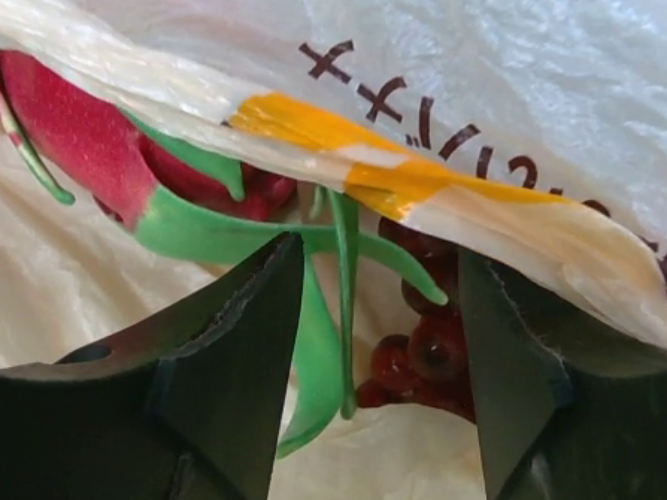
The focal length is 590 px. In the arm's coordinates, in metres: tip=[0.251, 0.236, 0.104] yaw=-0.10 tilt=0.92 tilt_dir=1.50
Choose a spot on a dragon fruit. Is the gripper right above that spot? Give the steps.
Dragon fruit: at (70, 127)
Spot straight below the gripper: (381, 241)
Offset right in the picture: about -0.074 m
Offset up in the picture: about 0.030 m
Picture right, in the arm's axes = (cos(yaw), sin(yaw)) = (cos(-0.10), sin(-0.10)) = (0.995, -0.100)
Picture up, in the arm's axes = (-sin(yaw), cos(yaw)) = (0.100, 0.995)
Move = offset right * picture right + offset up * picture up = -0.074 * (0.995, -0.100) + 0.030 * (0.100, 0.995) = (-0.071, 0.037) m
New position = tip + move = (0.251, 0.236) + (-0.071, 0.037) = (0.180, 0.273) m
Distance to move = sqrt((-0.071)^2 + 0.037^2) = 0.080 m
Lined up (within 0.02 m)? 0.080 >= 0.02, so no
